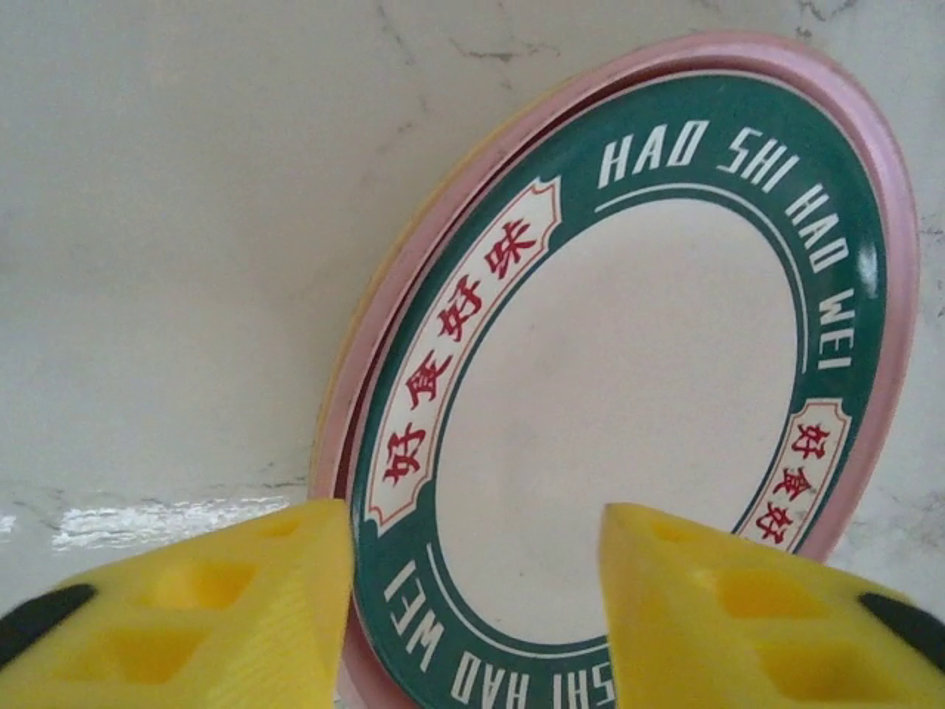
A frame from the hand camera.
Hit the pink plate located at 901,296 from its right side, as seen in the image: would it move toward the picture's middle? Yes.
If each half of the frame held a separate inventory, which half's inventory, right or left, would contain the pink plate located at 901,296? Right.
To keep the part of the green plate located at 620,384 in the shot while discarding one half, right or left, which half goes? Left.
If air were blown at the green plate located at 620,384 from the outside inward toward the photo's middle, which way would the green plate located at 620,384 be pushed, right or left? Left.
